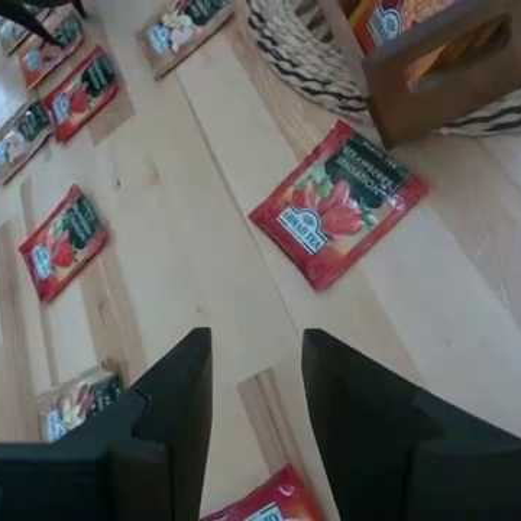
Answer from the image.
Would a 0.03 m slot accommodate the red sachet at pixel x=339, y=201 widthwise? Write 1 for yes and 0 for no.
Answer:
0
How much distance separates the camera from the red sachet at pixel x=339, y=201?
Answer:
25.0 cm
